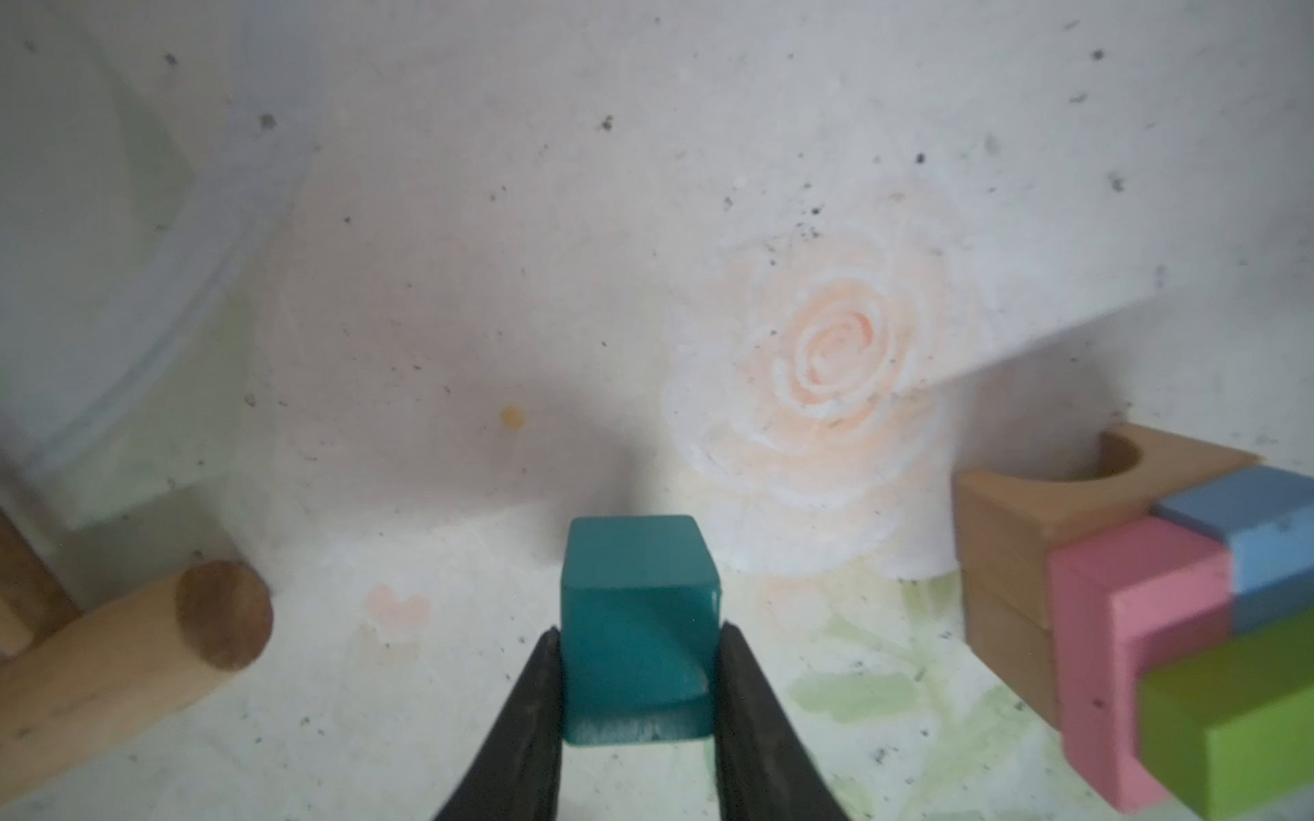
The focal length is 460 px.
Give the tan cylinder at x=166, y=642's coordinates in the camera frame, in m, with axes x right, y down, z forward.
(-0.096, 0.047, 0.094)
